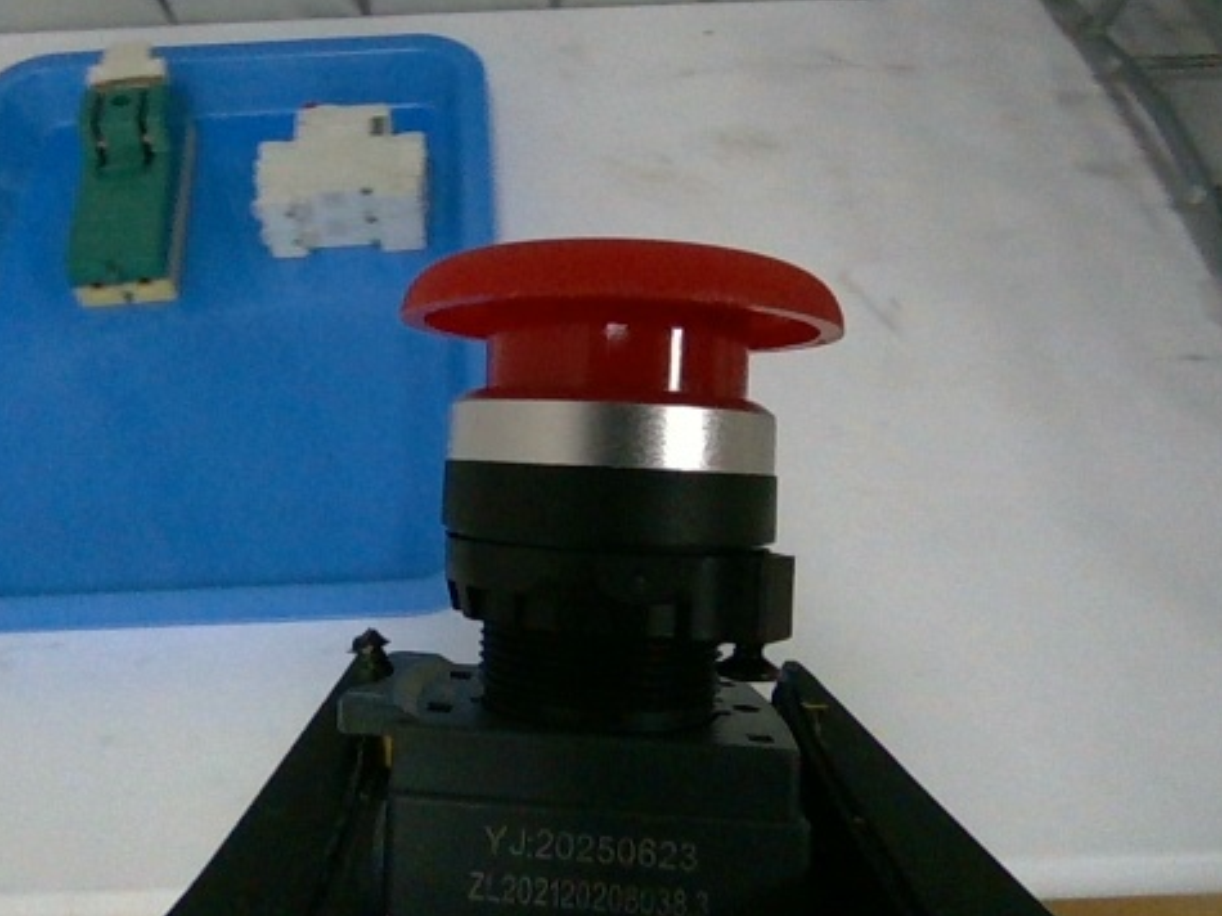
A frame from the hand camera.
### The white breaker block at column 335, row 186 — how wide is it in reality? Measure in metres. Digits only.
0.080

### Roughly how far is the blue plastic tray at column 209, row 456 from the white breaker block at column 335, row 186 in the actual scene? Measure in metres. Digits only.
0.139

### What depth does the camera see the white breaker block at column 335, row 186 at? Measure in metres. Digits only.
0.474

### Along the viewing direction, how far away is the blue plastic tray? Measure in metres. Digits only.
0.433

